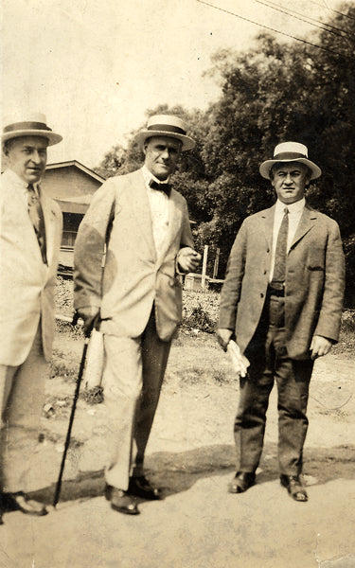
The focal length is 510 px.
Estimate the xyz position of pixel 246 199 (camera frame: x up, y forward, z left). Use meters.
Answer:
(0.99, 5.97, -0.81)

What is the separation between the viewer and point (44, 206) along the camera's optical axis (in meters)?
2.48

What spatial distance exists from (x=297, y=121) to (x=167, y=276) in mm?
4206

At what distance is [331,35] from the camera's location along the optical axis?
442cm

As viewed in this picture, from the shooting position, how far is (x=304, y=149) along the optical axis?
314 cm

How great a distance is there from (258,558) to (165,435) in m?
1.16

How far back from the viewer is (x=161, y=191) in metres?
2.84

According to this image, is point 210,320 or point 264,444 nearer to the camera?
point 264,444

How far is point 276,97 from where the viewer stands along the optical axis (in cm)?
568

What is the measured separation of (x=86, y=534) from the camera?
8.16 feet

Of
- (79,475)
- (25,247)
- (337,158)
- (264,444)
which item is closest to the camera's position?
(25,247)

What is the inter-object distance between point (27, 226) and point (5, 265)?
0.21 m

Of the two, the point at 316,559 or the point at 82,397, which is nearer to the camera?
the point at 316,559

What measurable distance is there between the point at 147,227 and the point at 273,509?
1760mm

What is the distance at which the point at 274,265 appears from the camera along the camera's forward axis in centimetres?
307

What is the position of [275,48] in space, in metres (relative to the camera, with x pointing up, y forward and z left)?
(1.85, 4.03, -0.77)

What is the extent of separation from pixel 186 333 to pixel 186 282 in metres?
2.83

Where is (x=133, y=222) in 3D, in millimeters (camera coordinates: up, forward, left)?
(325, 2723, 237)

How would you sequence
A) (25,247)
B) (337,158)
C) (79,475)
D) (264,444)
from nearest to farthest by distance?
(25,247)
(79,475)
(264,444)
(337,158)

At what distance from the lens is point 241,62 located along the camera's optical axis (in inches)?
160

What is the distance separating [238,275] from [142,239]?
72 centimetres

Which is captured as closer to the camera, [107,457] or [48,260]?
[48,260]

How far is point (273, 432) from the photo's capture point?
4.04m
